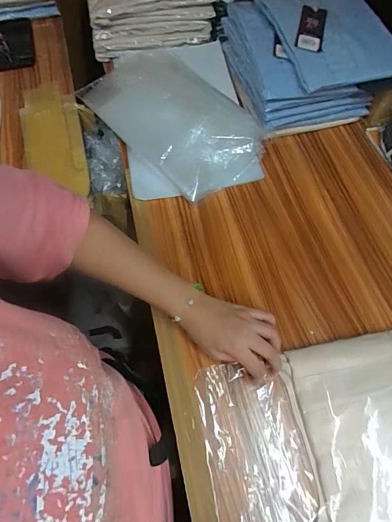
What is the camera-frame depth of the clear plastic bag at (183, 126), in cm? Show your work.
Opposite edges: (131, 55), (257, 180)
Actual size across the line of sight ≈ 32.1 cm
Apparent size = √((257 - 131)² + (180 - 55)²) = 177 px
Focal length ≈ 350 px
Depth = focal length · actual size / apparent size = 350 · 32.1 / 177 = 63.5 cm
